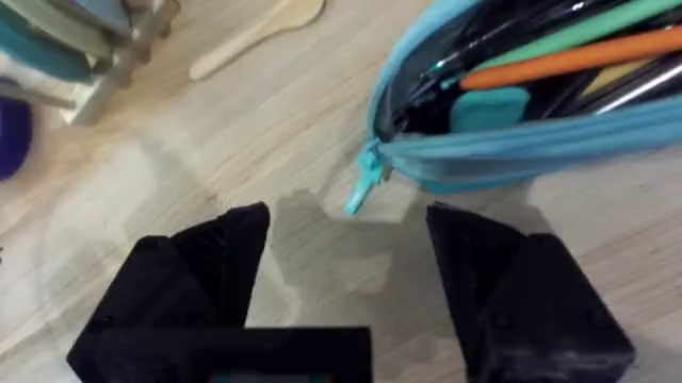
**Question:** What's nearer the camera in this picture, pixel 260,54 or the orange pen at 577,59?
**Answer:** The orange pen at 577,59

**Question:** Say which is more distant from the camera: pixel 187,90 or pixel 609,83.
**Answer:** Pixel 187,90

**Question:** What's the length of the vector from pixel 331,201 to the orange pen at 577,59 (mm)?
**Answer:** About 154 mm

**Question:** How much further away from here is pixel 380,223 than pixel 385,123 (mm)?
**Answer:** About 48 mm

